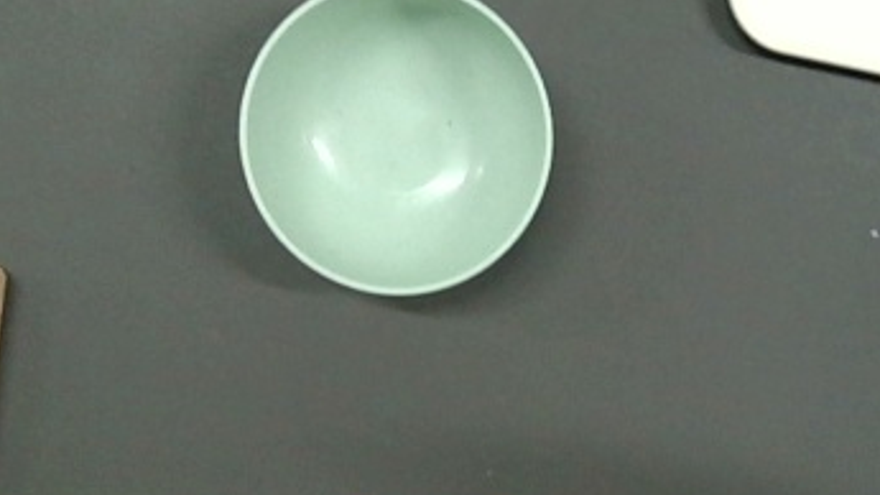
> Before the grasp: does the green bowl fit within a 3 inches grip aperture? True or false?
False
